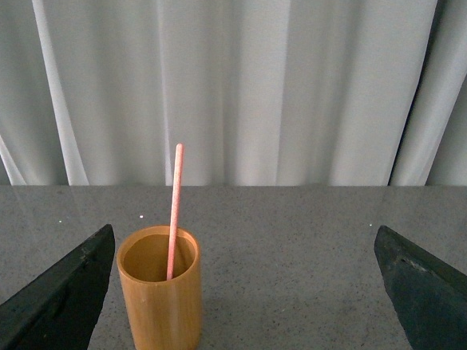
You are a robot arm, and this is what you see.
pre-approach end effector alignment for the holder located at (x=160, y=290) = 5.4 cm left / 16.7 cm down
claw tip to the chopstick located at (x=173, y=207) distance = 22.8 cm
the holder located at (x=160, y=290) range from camera = 27.8 cm
